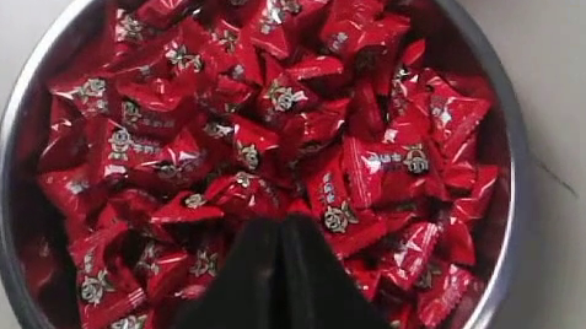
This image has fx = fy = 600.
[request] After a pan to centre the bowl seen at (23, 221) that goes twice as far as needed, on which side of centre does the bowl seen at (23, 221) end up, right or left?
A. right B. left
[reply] A.
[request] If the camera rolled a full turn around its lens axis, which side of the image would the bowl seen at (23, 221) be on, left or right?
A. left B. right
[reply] A.
